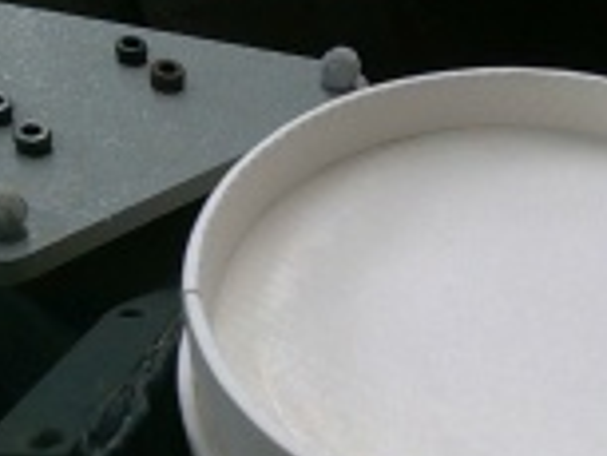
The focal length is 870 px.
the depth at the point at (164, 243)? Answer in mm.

116 millimetres or so.

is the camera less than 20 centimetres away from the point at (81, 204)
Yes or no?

yes

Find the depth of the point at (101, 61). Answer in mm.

About 119 millimetres from the camera.

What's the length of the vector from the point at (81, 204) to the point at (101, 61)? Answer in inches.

Close to 1.1 inches.

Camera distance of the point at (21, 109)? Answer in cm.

That's 10.9 centimetres.

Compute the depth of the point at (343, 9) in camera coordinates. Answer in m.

Maybe 1.243 metres.

